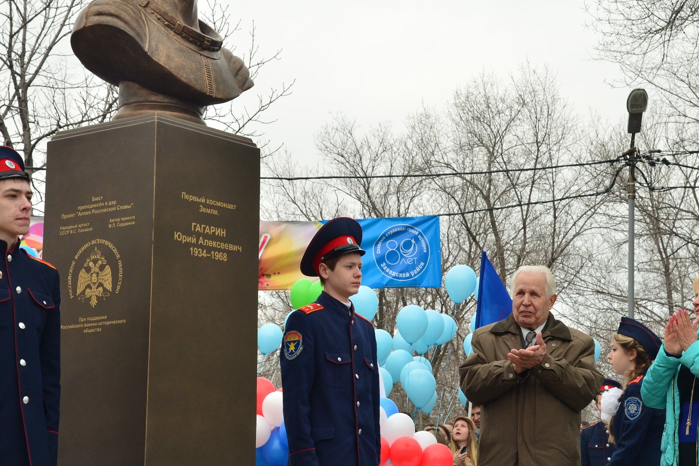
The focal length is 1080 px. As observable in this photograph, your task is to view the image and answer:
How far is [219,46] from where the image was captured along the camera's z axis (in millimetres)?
6309

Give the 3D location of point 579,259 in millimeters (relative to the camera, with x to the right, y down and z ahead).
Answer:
(6083, 707, 28624)

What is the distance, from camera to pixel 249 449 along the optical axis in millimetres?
5693

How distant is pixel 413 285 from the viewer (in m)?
13.6

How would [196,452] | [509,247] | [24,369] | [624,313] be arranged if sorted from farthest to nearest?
[509,247] → [624,313] → [196,452] → [24,369]

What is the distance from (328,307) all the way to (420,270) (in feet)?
26.4

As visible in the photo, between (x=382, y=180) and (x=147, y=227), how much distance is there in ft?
87.4

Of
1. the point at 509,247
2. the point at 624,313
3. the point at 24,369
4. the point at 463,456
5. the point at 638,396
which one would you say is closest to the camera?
the point at 24,369

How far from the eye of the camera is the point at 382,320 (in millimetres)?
29935

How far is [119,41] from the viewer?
5.72 m

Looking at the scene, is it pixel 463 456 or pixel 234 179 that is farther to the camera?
pixel 463 456

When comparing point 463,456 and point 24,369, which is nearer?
point 24,369

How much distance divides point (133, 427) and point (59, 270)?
1.01m

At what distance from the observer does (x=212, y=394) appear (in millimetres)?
5535

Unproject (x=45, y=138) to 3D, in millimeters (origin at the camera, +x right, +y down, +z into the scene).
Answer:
(-4321, -1347, 15403)

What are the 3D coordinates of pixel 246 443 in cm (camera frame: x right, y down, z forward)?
(-54, 109, 568)

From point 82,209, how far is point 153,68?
844 mm

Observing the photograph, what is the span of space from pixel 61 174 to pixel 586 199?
77.9 ft

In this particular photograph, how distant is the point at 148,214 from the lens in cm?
537

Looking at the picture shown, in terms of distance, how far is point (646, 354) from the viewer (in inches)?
265

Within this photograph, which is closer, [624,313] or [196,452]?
[196,452]

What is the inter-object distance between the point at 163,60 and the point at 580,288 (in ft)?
73.6

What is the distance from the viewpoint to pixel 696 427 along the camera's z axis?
5.15 m
